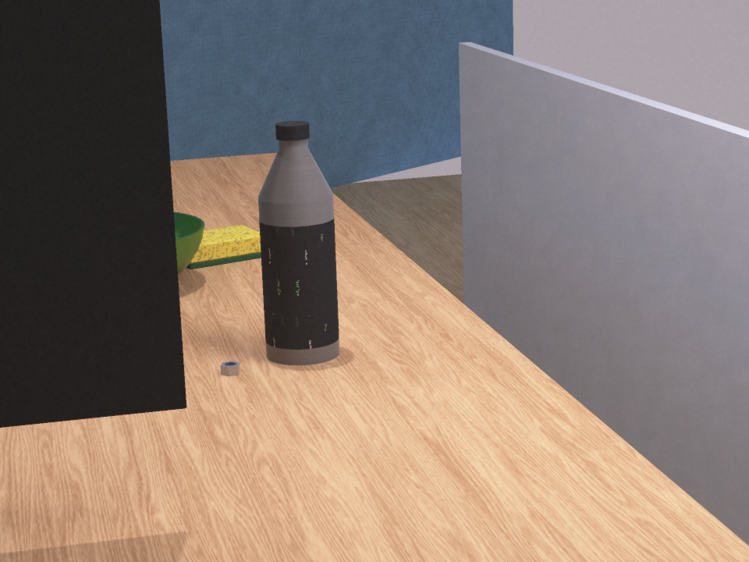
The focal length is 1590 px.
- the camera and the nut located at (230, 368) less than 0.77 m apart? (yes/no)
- no
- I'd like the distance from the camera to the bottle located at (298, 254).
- That's 1.41 m.
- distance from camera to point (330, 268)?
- The depth is 1.43 m.
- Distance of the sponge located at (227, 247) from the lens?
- I'd estimate 1.81 m.
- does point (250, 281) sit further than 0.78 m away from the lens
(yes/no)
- yes
